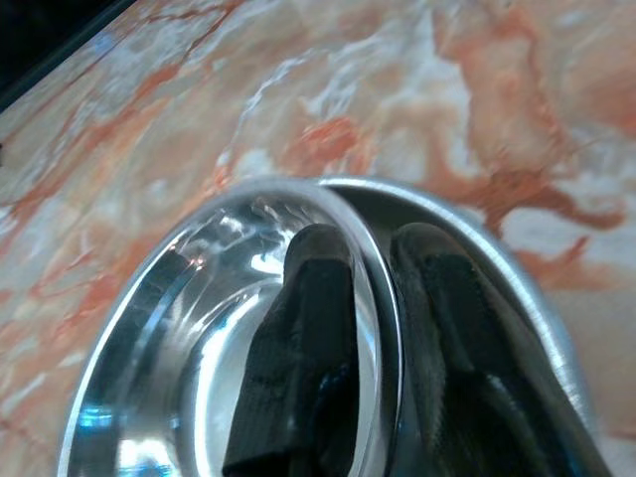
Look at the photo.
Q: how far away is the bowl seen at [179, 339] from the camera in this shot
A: roughly 18 cm
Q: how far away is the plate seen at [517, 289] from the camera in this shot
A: roughly 13 cm
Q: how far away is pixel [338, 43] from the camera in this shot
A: roughly 31 cm
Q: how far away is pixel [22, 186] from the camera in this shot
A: roughly 46 cm
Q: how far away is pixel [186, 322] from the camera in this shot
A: roughly 18 cm
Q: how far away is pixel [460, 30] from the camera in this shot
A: roughly 25 cm
